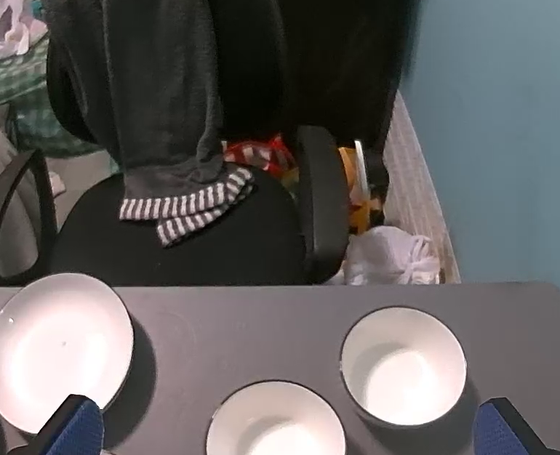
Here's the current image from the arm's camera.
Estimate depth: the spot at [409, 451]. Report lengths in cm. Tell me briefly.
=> I'd estimate 35.8 cm.
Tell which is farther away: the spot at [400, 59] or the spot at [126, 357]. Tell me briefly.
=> The spot at [400, 59] is further away.
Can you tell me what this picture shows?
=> Two blue-padded gripper fingers reach over a grey table holding white dishes, with a black office chair draped in dark fabric and a blue wall behind it.
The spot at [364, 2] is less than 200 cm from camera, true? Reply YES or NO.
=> YES
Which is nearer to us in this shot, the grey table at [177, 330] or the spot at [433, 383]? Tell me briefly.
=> The spot at [433, 383] is nearer the lens.
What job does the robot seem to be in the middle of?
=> Possibly handling or arranging dishes
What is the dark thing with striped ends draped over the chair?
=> It looks like a dark grey piece of clothing or cloth with striped trim.
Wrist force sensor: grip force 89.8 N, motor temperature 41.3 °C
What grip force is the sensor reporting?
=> 89.8 N
